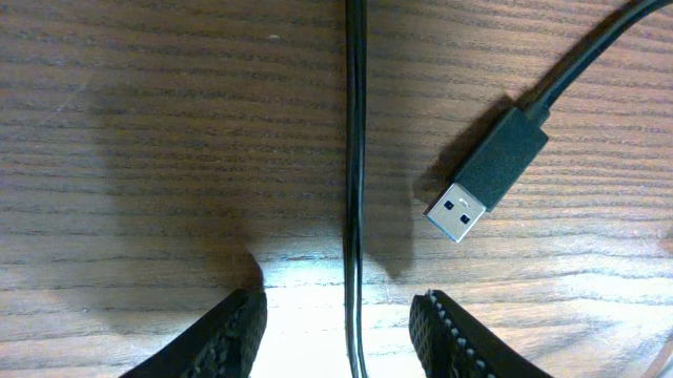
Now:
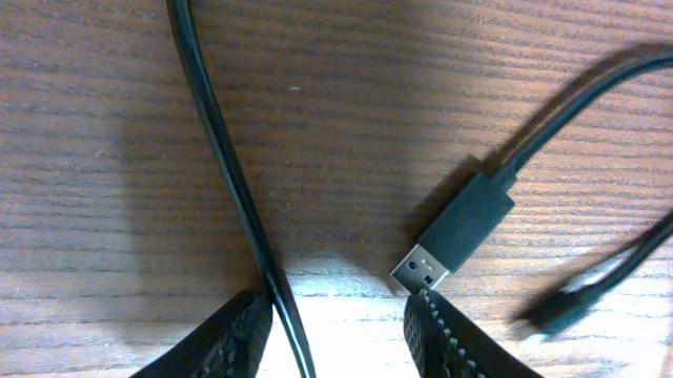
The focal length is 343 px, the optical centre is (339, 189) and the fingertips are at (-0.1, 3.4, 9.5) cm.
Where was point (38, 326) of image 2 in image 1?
[8, 292]
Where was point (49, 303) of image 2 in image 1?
[19, 269]
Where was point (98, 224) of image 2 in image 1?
[66, 184]
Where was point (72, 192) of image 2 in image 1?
[34, 149]
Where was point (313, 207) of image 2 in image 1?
[298, 165]
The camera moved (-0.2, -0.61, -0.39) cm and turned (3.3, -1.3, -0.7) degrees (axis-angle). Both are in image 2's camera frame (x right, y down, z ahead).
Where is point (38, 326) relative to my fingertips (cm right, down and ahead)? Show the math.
Match in image 1: (8, 292)
Lens distortion: small
Corrected for the turn = (8, 292) rotated by (-3.3, 1.3, 0.7) degrees = (15, 307)
Parallax in x = 15 - 38 = -23 px
Pixels from centre = 15 - 339 = -324 px
Depth = (focal length · move right - pixels from centre · move ahead) / parallax = (343 · (-0.2) - (-324) · (-0.39)) / (-23) = (-68.6 - 126.36) / (-23) = -194.96 / (-23) = 8.5 cm
Right of the camera = (x - centre x) · depth / focal length = (38 - 339) · 8.5 / 343 = -7.5 cm
Down from the camera = (y - centre y) · depth / focal length = (326 - 189) · 8.5 / 343 = 3.4 cm
From the fingertips = (right, down, depth) - fingertips = (-7.5, 3.4, 8.5) - (-0.1, 3.4, 9.5) = (-7.4, 0.0, -1.0) cm
Would closing now pinch that exact spot? no
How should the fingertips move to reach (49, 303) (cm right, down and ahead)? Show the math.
Match in image 1: (19, 269)
Lens distortion: small
Corrected for the turn = (19, 269) rotated by (-3.3, 1.3, 0.7) degrees = (28, 284)
Parallax in x = 28 - 49 = -21 px
Pixels from centre = 28 - 339 = -311 px
Depth = (focal length · move right - pixels from centre · move ahead) / parallax = (343 · (-0.2) - (-311) · (-0.39)) / (-21) = (-68.6 - 121.29) / (-21) = -189.89 / (-21) = 9.0 cm
Right of the camera ≈ -7.8 cm
Down from the camera ≈ 3.1 cm
From the fingertips = (right, down, depth) - fingertips = (-7.8, 3.1, 9.0) - (-0.1, 3.4, 9.5) = (-7.7, -0.3, -0.5) cm
Would closing now pinch that exact spot? no
